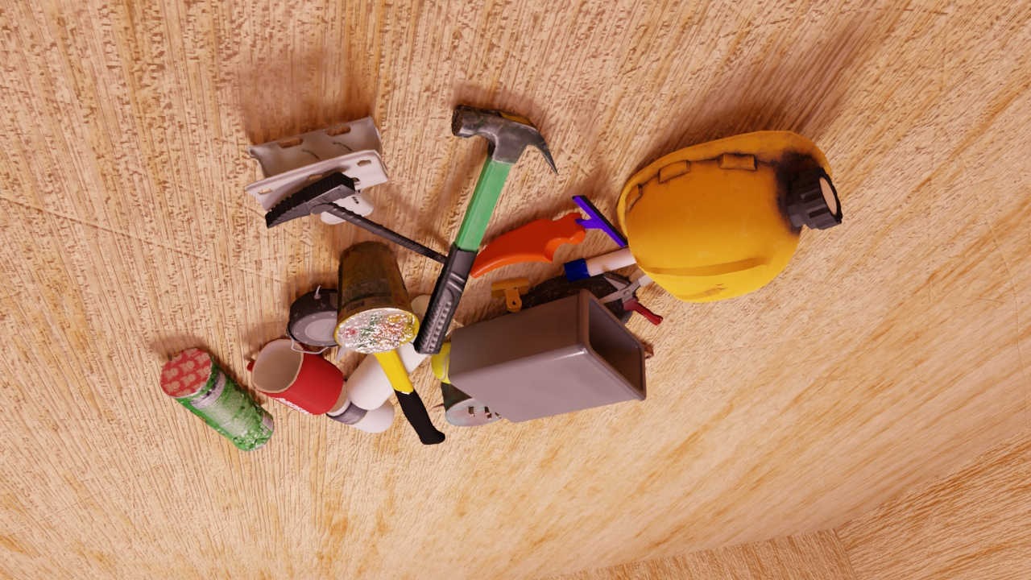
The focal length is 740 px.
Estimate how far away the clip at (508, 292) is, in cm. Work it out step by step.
Edge pixels: (491, 286), (530, 286)
Actual span across the view ≈ 5.3 cm
Span in pixels = 530 - 491 = 39 px
Distance from the camera = focal length · actual span / span in pixels = 740 · 5.3 / 39 = 100.6 cm
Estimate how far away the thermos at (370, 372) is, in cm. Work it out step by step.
Edge pixels: (430, 297), (348, 397)
Actual span across the view ≈ 18.5 cm
Span in pixels = √((430 - 348)² + (397 - 297)²) = 129 px
Distance from the camera = focal length · actual span / span in pixels = 740 · 18.5 / 129 = 106.1 cm
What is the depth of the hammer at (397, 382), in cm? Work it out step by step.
Edge pixels: (343, 322), (443, 441)
Actual span across the view ≈ 21.9 cm
Span in pixels = √((443 - 343)² + (441 - 322)²) = 155 px
Distance from the camera = focal length · actual span / span in pixels = 740 · 21.9 / 155 = 104.6 cm
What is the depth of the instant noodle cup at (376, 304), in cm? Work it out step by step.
Edge pixels: (375, 241), (375, 353)
Actual span across the view ≈ 13.3 cm
Span in pixels = 353 - 241 = 112 px
Distance from the camera = focal length · actual span / span in pixels = 740 · 13.3 / 112 = 87.9 cm
